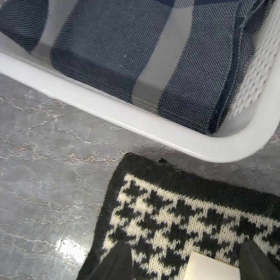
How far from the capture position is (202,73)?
0.189 metres

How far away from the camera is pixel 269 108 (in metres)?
0.104

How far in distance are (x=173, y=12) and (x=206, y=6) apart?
0.033 m

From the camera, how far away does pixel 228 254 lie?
160mm

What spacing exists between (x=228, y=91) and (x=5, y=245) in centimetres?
27.4

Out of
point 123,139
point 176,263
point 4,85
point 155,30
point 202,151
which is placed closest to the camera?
point 202,151

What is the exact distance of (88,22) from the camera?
0.793 ft

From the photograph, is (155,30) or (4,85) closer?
(155,30)

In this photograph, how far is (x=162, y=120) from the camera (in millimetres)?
122

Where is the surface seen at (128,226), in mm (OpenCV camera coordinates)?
(-8, 69, 192)

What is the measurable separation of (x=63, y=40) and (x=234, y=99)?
0.618 feet

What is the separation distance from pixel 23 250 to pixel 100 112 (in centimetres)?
19.7

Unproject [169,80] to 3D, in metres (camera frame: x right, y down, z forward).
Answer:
(0.029, -0.052, 0.200)

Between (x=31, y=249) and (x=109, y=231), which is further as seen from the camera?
(x=31, y=249)

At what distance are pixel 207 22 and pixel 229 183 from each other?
148mm

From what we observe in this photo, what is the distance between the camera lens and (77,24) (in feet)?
0.807

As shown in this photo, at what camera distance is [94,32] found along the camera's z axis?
0.236 meters

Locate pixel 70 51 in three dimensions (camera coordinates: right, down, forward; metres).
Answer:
(-0.069, -0.086, 0.240)

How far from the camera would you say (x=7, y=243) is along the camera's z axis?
26.4 cm

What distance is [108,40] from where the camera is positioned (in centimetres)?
22.9

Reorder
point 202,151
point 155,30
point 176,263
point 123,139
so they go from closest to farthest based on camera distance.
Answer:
point 202,151, point 176,263, point 155,30, point 123,139

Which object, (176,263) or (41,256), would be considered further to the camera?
(41,256)
